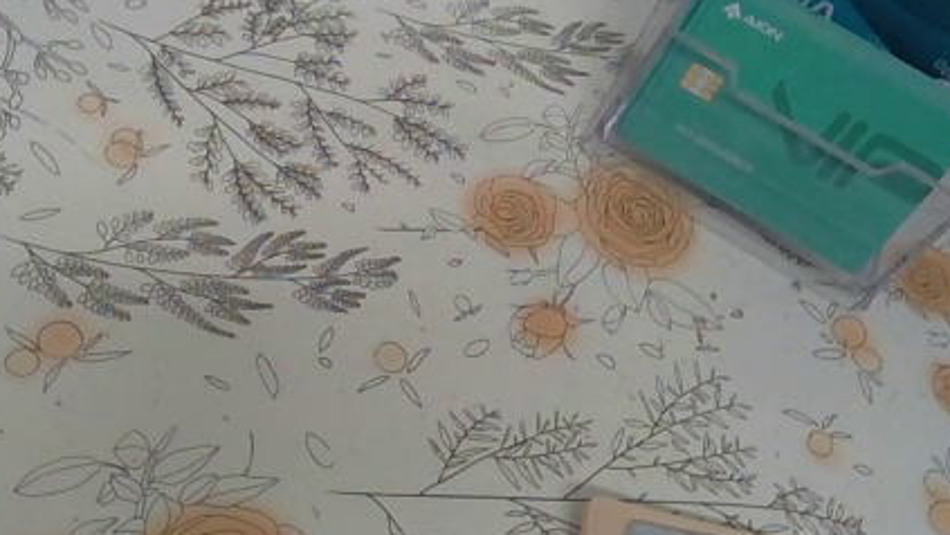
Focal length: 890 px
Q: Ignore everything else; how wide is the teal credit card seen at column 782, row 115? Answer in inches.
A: 2.4in, roughly.
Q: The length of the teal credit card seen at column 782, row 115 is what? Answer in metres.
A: Around 0.088m, longest side.
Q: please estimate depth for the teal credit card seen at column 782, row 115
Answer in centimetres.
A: Close to 26.8cm.
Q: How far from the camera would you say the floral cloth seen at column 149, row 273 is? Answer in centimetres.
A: 24.8cm, roughly.
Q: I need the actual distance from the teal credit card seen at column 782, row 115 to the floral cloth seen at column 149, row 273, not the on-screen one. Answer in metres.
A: I get 0.195m.
